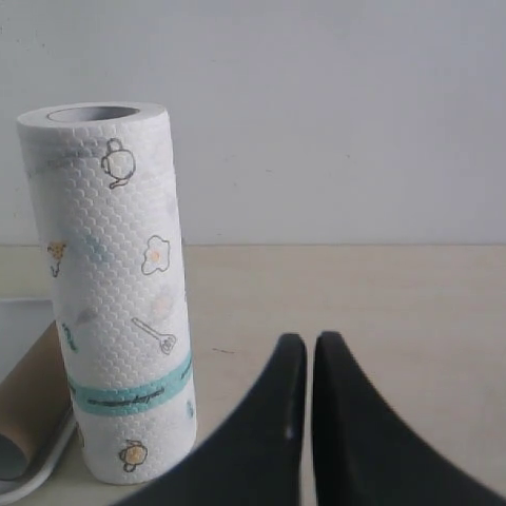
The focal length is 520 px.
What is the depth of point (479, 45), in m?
0.604
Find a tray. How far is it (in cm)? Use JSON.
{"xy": [19, 318], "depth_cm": 55.7}
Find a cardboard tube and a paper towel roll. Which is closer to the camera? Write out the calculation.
Cardboard tube: pixel (22, 413), depth ≈ 37.3 cm
Paper towel roll: pixel (97, 158), depth ≈ 27.9 cm
Comparison: 27.9 < 37.3
Answer: paper towel roll
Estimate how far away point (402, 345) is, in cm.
50.6
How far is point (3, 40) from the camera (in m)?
0.624
